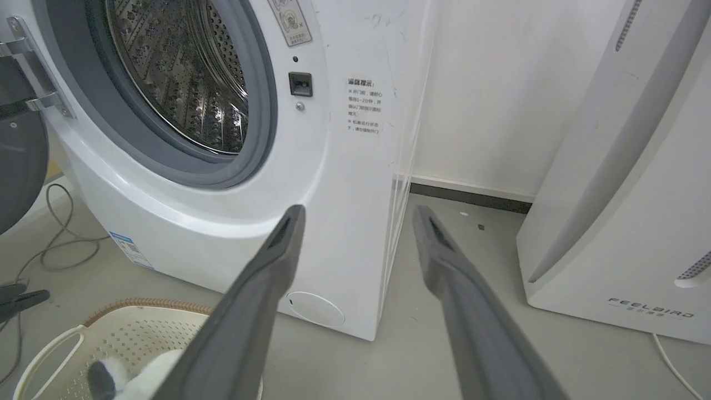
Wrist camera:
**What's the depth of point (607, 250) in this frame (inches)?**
approx. 17.0 inches

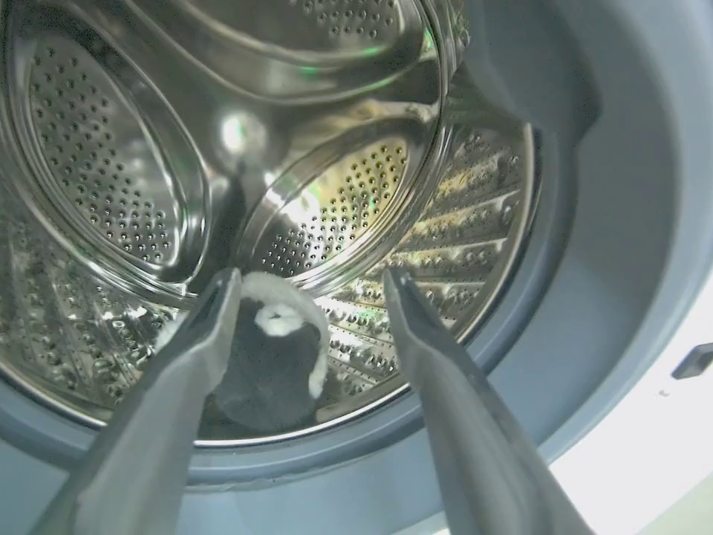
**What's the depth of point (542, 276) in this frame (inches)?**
approx. 8.6 inches

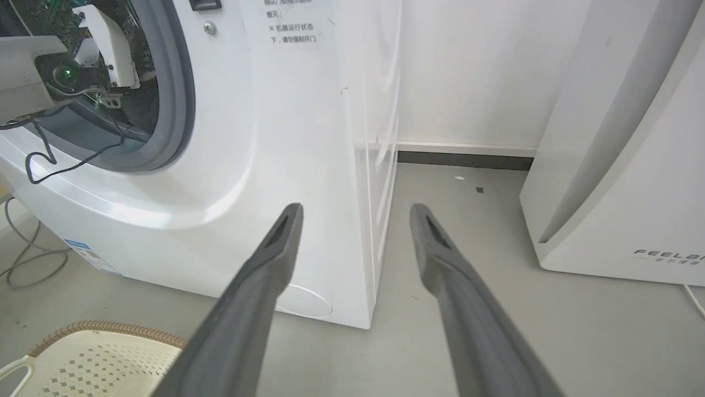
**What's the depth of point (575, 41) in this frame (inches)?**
approx. 20.8 inches

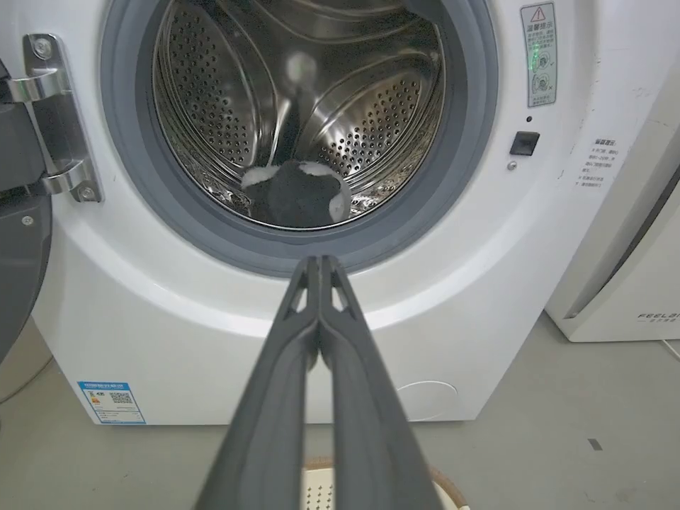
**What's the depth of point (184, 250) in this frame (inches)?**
approx. 14.6 inches

